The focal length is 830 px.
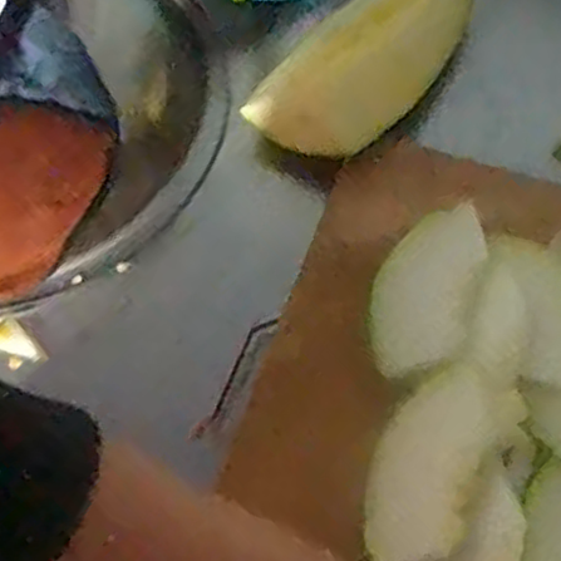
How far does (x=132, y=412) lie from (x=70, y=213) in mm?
147

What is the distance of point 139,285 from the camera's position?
63.1 cm

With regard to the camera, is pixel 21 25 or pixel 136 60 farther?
pixel 136 60

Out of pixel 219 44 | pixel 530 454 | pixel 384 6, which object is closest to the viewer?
pixel 530 454

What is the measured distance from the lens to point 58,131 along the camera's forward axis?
576 mm

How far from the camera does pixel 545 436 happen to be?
0.501 meters

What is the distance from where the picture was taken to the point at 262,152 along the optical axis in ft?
2.156

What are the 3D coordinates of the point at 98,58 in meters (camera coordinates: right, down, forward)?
(-0.137, -0.168, 0.626)

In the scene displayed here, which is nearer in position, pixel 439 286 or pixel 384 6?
pixel 439 286

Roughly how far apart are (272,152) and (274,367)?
177 mm

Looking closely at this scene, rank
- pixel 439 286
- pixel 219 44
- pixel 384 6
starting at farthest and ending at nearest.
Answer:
1. pixel 219 44
2. pixel 384 6
3. pixel 439 286

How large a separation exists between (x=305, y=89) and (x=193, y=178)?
0.118 metres

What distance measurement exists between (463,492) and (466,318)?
0.114 metres

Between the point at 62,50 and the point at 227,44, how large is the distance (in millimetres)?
157

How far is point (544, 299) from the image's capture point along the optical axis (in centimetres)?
53.9

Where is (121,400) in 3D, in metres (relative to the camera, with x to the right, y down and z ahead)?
(-0.111, 0.083, 0.598)

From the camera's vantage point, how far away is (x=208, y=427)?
57.9cm

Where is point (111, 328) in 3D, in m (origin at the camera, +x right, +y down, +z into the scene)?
(-0.123, 0.034, 0.622)

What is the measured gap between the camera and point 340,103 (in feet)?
1.983

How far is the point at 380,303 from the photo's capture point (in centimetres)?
56.4

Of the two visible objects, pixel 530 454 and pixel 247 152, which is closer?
pixel 530 454

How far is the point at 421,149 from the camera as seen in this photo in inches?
23.93

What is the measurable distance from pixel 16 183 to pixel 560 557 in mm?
421
